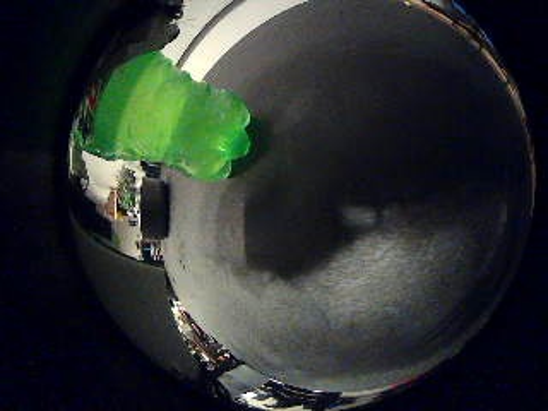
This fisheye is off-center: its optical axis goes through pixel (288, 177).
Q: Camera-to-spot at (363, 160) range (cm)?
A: 6.5 centimeters
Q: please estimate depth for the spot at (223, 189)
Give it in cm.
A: 11.7 centimeters
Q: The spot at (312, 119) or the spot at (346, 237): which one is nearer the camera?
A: the spot at (346, 237)
